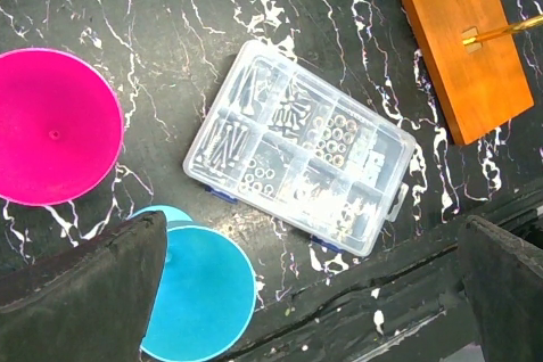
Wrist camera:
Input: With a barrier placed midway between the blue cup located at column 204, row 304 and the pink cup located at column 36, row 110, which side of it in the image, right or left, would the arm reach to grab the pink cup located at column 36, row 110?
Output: Left
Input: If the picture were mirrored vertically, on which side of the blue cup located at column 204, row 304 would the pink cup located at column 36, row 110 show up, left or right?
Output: Left
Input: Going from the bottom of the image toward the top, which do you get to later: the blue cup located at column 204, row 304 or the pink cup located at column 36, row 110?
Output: The pink cup
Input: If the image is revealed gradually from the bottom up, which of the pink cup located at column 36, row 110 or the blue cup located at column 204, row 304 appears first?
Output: The blue cup
